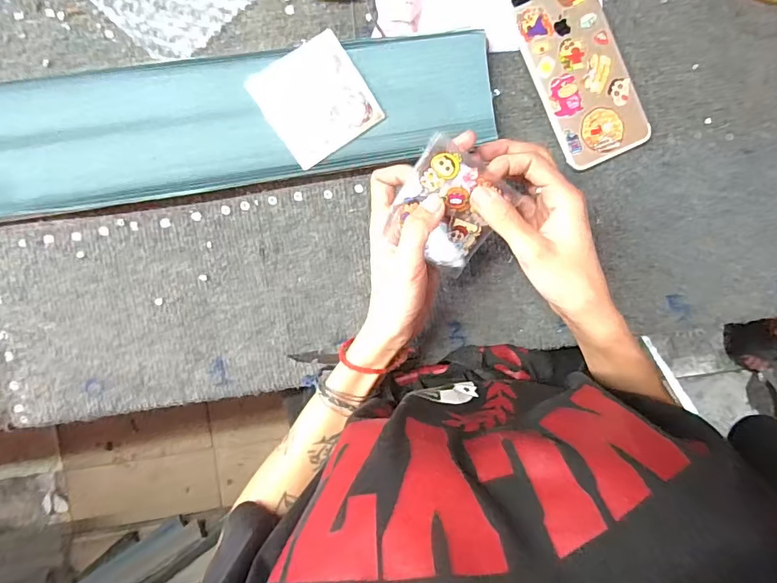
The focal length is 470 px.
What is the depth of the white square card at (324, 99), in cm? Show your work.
Endpoints: (283, 56), (342, 148)
Actual size ≈ 8.4 cm
Size in the image = √((342 - 283)² + (148 - 56)²) = 109 px
Distance = focal length × actual size / size in the image = 470 × 8.4 / 109 = 36.2 cm
